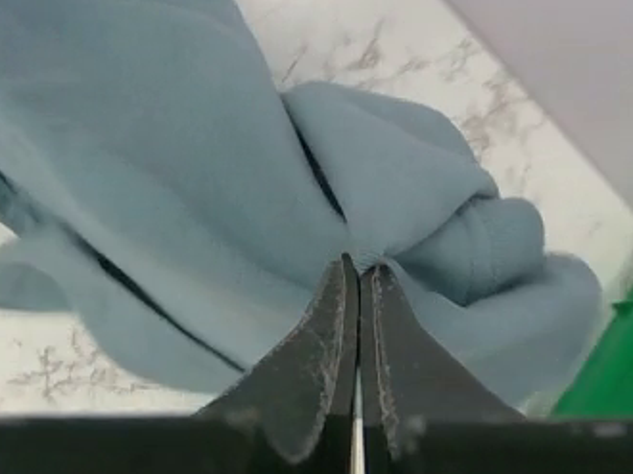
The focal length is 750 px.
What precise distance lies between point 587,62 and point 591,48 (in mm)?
13

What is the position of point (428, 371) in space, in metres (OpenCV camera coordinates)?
(0.014, 0.016, 0.093)

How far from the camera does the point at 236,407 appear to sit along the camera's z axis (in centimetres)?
8.2

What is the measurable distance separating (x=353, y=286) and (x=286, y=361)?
37 mm

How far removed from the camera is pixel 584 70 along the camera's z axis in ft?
1.685

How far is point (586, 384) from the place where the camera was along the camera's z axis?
50.1cm

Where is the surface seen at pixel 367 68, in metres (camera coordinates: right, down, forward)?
(0.038, -0.125, 0.546)

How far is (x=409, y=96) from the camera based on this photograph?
54.7cm

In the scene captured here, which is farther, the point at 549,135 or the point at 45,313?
the point at 549,135

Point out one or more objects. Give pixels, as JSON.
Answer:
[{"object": "bunched cloth", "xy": [106, 100]}]

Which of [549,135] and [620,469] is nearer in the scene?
[620,469]

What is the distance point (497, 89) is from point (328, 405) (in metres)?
0.523

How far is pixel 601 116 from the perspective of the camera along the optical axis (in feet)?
1.744

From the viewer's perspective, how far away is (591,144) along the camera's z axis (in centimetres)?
56.1

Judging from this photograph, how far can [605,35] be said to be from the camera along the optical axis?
476 millimetres

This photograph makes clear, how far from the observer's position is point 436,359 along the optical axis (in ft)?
0.316

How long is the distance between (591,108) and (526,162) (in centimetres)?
6.3
